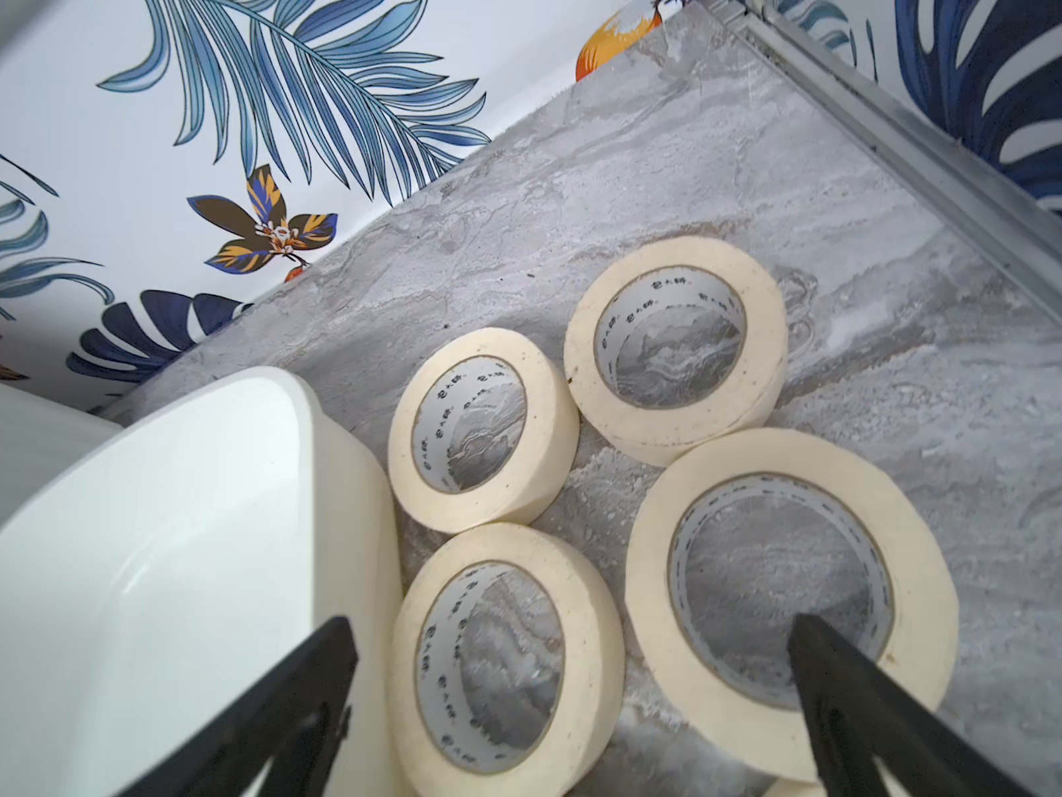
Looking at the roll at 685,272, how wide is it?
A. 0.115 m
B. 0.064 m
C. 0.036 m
A. 0.115 m
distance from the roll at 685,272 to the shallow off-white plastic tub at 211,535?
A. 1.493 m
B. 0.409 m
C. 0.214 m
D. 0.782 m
B. 0.409 m
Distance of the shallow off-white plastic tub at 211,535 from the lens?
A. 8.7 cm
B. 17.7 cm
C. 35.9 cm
C. 35.9 cm
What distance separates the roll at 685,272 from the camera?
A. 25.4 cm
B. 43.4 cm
A. 25.4 cm
